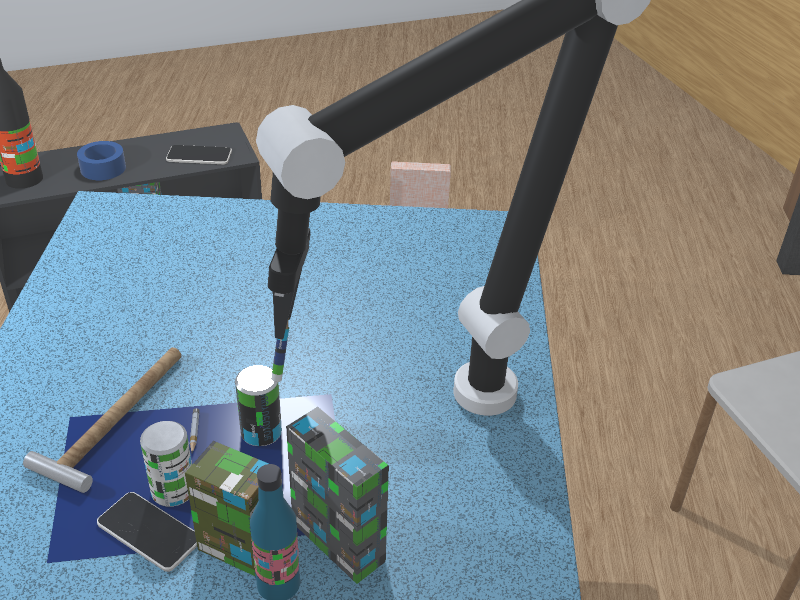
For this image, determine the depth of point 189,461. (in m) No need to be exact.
1.4 m
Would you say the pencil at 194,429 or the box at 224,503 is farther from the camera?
the pencil
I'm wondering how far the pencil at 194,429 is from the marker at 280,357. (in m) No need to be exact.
0.3 m
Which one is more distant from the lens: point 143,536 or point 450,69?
point 143,536
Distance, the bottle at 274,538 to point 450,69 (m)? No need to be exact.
0.6 m
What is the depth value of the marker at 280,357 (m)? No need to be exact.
1.3 m
